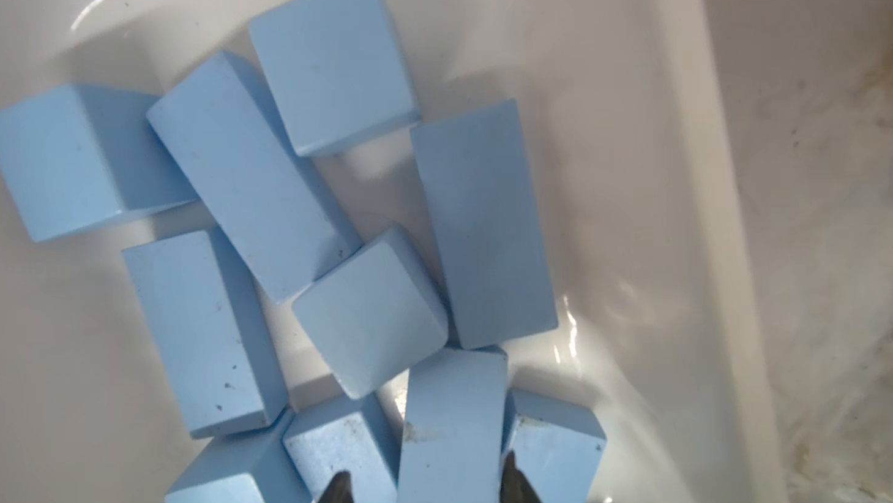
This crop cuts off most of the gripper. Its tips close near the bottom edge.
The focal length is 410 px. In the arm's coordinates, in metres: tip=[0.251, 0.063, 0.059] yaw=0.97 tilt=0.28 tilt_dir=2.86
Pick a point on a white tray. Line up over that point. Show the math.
White tray: at (23, 443)
Going straight down, the gripper lands at: (439, 435)
Gap right in the picture ≈ -0.100 m
Gap up in the picture ≈ 0.006 m
Picture right, in the arm's axes = (cos(yaw), sin(yaw)) = (cos(0.97), sin(0.97)) = (0.565, 0.825)
Picture up, in the arm's axes = (-sin(yaw), cos(yaw)) = (-0.825, 0.565)
Move = gap right × picture right + gap up × picture up = -0.100 × (0.565, 0.825) + 0.006 × (-0.825, 0.565) = (-0.061, -0.079) m
Goal = tip + move = (0.251, 0.063) + (-0.061, -0.079) = (0.190, -0.016) m
Length of the move = √((-0.061)² + (-0.079)²) = 0.100 m
Lined up before moving (within 0.02 m)? 0.100 ≥ 0.02, so no
